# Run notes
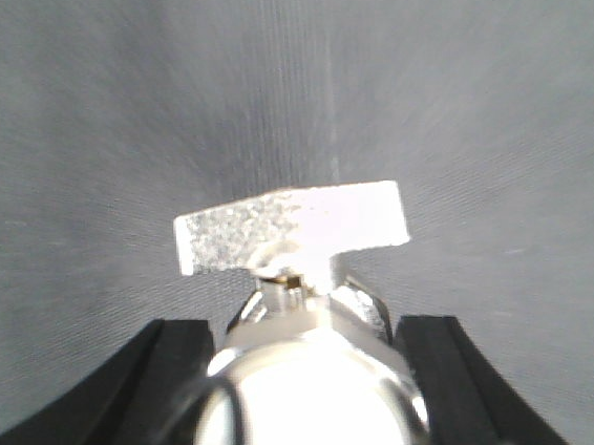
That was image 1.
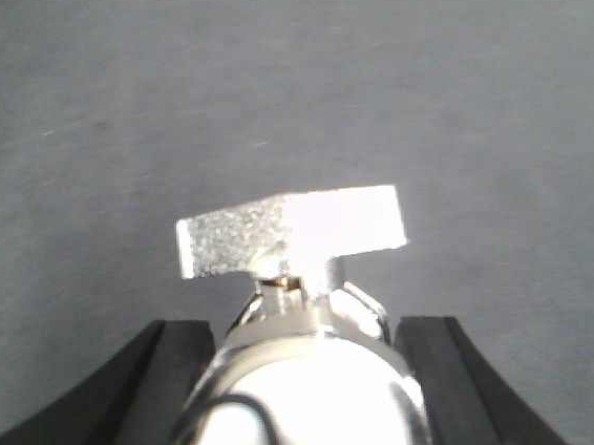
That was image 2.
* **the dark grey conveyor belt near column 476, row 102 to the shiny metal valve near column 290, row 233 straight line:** 35.3cm
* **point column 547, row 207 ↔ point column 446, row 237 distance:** 7.8cm
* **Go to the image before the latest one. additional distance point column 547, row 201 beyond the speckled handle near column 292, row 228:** 10.5cm
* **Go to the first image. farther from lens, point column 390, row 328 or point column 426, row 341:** Point column 390, row 328
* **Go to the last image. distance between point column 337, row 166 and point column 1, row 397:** 28.5cm
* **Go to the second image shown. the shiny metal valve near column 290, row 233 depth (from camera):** 10.5cm
